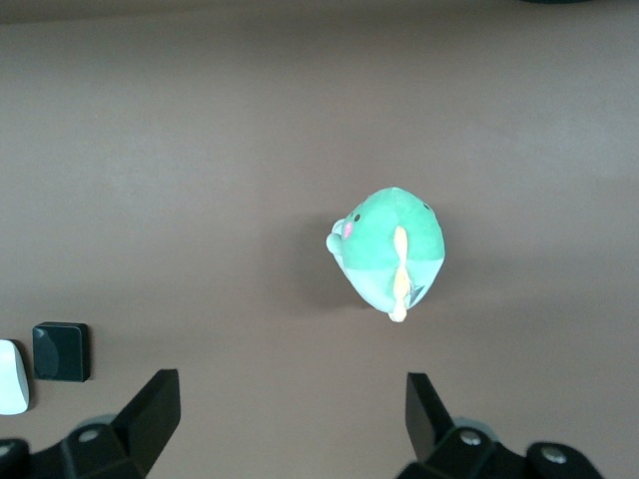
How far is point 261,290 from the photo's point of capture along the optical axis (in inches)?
21.71

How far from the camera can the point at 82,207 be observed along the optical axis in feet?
1.790

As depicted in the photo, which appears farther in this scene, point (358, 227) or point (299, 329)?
point (299, 329)

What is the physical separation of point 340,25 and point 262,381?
0.510m

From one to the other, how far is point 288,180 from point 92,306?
1.121ft

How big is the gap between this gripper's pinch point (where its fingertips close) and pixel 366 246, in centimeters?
22.3

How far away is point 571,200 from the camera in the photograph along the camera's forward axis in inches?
20.74

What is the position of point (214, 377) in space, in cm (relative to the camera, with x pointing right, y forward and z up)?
(-15.9, 56.7, -20.2)

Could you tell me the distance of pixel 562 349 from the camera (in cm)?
54.9

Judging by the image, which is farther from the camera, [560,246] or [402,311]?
[560,246]

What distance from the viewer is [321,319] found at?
554 millimetres

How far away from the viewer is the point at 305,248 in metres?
0.544

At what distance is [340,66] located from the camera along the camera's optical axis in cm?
51.7

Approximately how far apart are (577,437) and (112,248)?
730mm

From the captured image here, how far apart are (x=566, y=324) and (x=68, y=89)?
2.536ft

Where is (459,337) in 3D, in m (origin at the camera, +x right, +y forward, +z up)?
(0.197, 0.551, -0.139)

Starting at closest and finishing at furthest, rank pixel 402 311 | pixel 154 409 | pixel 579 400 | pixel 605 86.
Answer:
pixel 154 409, pixel 402 311, pixel 605 86, pixel 579 400

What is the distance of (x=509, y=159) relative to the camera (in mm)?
523

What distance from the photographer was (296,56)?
20.36 inches

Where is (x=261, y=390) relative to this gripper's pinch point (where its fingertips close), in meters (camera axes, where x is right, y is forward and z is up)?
(-0.079, 0.403, -0.161)

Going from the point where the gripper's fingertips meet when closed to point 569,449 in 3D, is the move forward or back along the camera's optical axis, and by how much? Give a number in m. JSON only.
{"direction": "back", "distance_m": 0.064}

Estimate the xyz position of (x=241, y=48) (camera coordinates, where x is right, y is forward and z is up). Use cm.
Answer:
(-10.9, 51.8, 26.0)

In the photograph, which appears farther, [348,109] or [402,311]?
[348,109]

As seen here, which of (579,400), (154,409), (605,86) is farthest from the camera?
(579,400)

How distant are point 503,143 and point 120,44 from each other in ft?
1.768

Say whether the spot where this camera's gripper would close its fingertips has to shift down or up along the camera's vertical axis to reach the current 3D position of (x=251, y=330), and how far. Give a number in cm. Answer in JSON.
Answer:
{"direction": "down", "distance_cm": 7.0}

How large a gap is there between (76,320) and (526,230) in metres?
0.659
